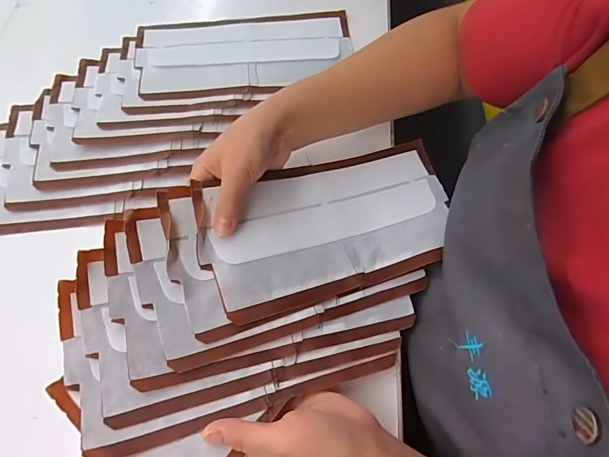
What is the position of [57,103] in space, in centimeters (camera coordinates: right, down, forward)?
(-26.1, -13.2, 42.1)

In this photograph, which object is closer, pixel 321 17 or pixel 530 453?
pixel 530 453

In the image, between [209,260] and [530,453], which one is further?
[209,260]

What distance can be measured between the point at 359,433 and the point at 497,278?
13.0 cm

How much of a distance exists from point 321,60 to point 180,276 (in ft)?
0.984

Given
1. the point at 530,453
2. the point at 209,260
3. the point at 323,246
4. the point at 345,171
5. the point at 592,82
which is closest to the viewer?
the point at 530,453

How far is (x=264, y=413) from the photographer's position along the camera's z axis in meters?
0.277

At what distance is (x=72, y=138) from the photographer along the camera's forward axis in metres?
0.392

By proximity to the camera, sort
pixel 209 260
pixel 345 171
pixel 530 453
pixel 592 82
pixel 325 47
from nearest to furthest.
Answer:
pixel 530 453 → pixel 592 82 → pixel 209 260 → pixel 345 171 → pixel 325 47

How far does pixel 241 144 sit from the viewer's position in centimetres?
32.0

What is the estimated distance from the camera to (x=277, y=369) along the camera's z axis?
0.984 ft

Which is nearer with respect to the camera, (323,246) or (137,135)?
(323,246)

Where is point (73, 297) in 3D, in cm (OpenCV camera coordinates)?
(-16.5, 4.9, 28.6)

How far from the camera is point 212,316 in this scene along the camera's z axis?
29.9 centimetres

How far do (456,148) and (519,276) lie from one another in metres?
0.622

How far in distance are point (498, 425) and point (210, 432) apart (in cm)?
16.9

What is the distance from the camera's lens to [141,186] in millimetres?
387

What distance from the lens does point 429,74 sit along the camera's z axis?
0.380 m

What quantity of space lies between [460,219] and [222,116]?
0.261 meters

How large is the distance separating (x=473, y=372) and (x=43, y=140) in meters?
0.434

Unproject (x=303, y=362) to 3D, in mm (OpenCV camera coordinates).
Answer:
(-1, 103, 307)

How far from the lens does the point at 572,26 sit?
0.225 m

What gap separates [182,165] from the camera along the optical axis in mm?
397
